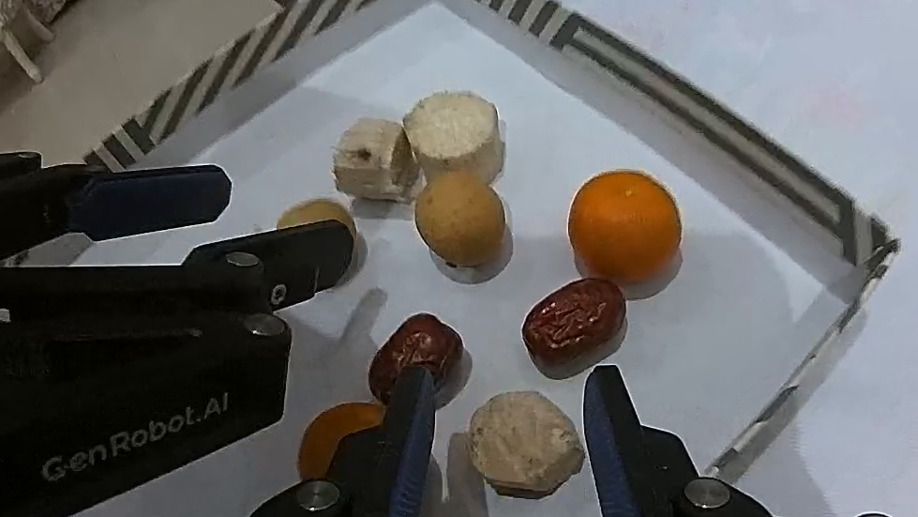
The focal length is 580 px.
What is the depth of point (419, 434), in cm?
10.1
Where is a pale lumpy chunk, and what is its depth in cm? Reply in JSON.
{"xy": [525, 446], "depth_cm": 13.1}
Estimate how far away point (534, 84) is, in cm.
21.6
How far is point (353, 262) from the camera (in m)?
0.186
